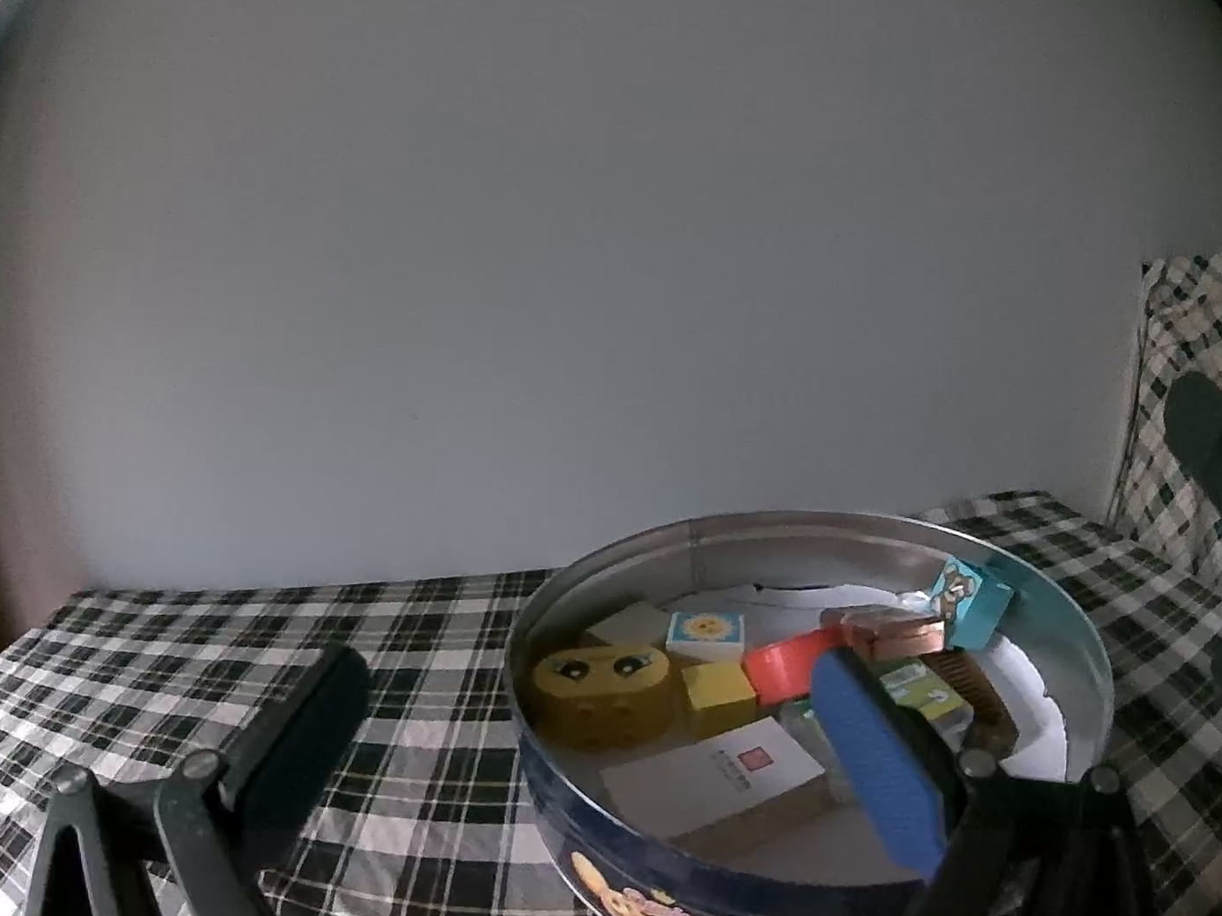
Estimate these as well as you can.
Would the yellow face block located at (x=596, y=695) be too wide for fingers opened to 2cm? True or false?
True
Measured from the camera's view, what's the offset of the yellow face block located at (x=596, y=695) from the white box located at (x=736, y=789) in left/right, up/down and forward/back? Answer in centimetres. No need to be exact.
Left: 5cm, up: 2cm, forward: 5cm
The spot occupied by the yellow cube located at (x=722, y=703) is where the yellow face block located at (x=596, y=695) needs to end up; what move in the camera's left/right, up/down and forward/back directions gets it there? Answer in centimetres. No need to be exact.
Right: 5cm, down: 0cm, back: 0cm
